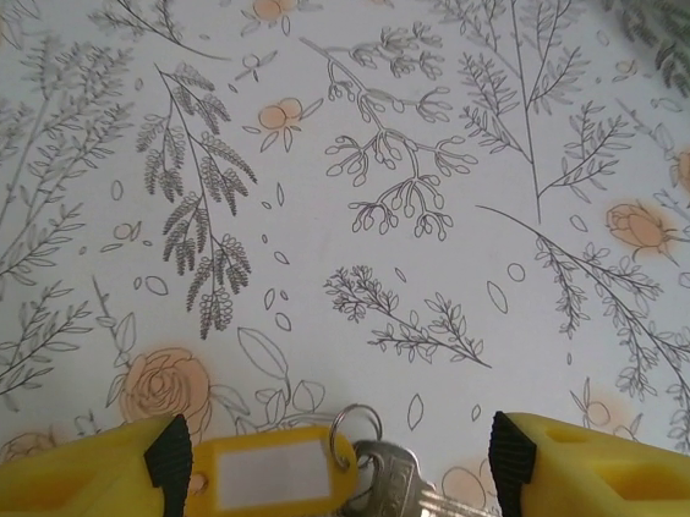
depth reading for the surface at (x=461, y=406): 13.9cm.
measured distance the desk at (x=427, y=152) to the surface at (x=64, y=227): 12.9cm.
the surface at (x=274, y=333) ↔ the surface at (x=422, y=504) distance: 6.3cm.
